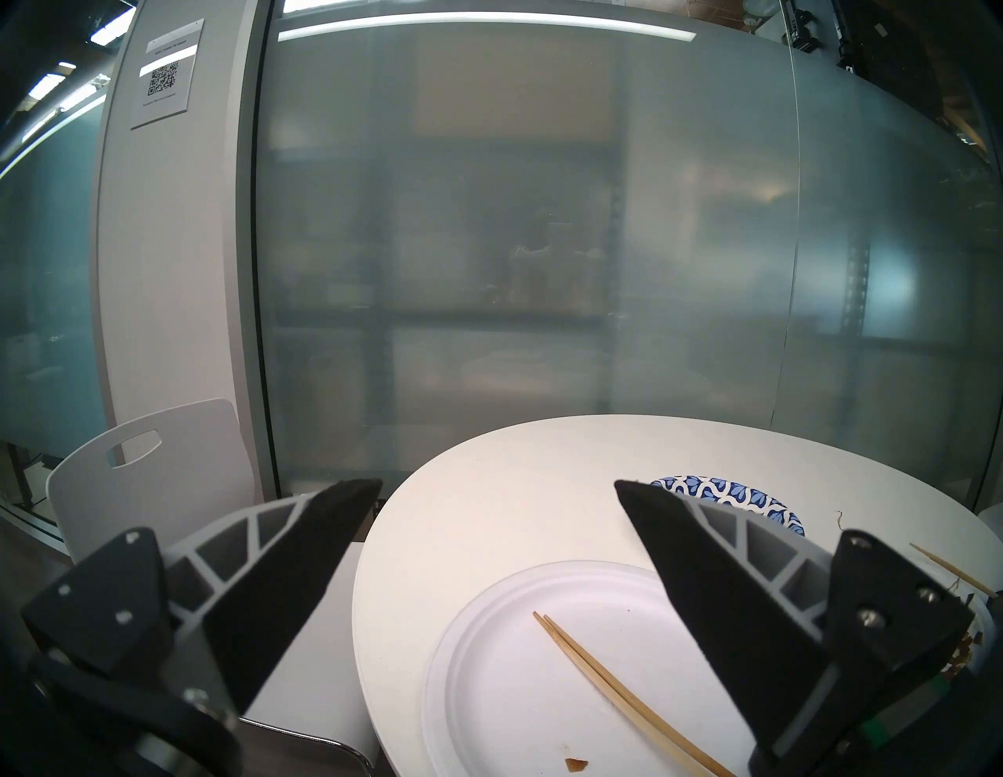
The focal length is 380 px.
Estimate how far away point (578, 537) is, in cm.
42.9
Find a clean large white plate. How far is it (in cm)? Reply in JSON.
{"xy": [510, 708], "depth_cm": 23.2}
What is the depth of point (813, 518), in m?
0.446
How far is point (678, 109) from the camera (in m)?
0.796
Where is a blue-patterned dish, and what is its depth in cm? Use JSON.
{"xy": [715, 489], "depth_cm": 47.2}
